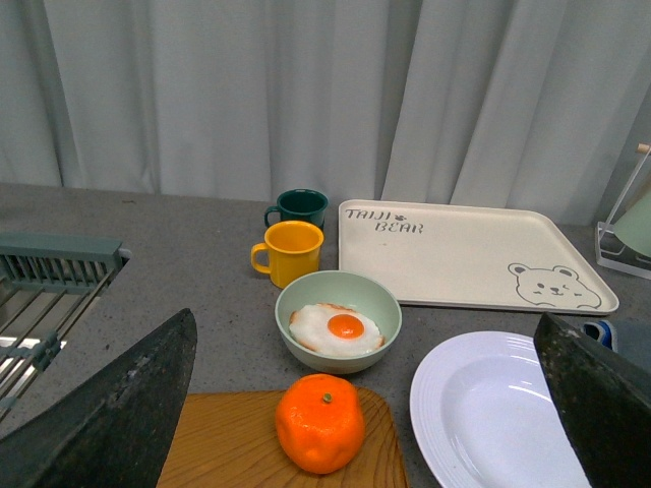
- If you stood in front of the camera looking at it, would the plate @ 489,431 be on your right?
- No.
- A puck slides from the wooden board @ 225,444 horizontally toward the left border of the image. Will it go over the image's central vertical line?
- No.
